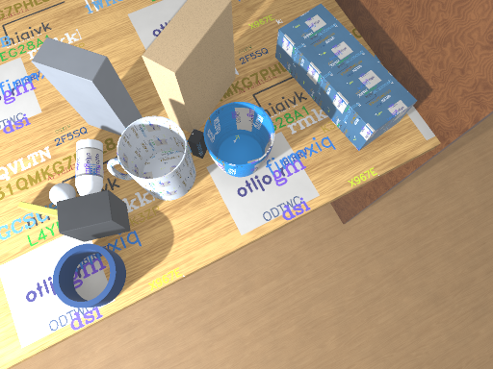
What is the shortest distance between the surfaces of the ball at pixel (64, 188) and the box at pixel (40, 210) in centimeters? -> 0.7
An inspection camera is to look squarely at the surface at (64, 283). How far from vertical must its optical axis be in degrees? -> 90
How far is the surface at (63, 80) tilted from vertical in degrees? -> 0
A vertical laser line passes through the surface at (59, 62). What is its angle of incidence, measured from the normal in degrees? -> 0
